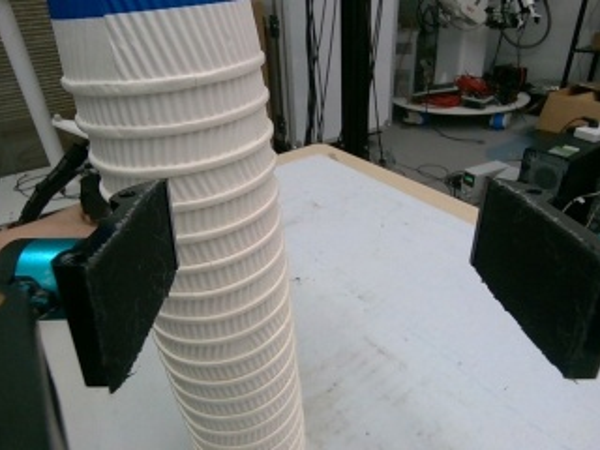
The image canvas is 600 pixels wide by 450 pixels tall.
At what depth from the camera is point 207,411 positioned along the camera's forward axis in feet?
0.721

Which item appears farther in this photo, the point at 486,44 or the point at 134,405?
the point at 486,44

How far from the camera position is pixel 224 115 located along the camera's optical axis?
145 millimetres

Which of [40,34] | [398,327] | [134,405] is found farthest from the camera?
[40,34]

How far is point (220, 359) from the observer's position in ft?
0.650

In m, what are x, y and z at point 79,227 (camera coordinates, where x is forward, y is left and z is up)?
(0.408, 0.223, -0.003)

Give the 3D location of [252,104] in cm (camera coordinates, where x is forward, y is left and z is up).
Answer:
(15.5, 1.8, 4.6)

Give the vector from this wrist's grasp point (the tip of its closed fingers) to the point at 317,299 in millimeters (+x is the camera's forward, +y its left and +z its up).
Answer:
(319, -12, -72)

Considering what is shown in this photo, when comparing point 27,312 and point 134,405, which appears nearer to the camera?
point 27,312

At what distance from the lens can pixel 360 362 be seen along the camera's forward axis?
35.5 cm

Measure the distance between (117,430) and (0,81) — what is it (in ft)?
8.430

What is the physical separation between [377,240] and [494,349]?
0.199m

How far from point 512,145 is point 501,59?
4.073 feet

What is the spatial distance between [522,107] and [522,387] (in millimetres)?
3358

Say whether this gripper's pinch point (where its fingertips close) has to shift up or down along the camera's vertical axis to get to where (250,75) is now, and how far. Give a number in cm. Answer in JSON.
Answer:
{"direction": "up", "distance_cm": 6.2}

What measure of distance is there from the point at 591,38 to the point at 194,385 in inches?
152.03

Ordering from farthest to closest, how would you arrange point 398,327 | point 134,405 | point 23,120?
point 23,120 > point 398,327 > point 134,405

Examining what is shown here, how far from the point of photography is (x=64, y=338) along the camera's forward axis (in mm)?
404

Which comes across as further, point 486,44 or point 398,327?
point 486,44

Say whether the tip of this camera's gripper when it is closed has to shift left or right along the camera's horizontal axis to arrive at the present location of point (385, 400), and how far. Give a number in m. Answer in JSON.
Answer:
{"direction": "right", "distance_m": 0.061}

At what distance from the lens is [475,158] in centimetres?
253.4

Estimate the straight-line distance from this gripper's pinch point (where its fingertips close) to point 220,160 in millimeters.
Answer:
60

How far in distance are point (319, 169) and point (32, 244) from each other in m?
0.671

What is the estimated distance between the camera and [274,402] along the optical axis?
0.753ft

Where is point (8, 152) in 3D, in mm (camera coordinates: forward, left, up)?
(2339, 1710, 424)

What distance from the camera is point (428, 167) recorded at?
2446 mm

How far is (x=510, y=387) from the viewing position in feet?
1.075
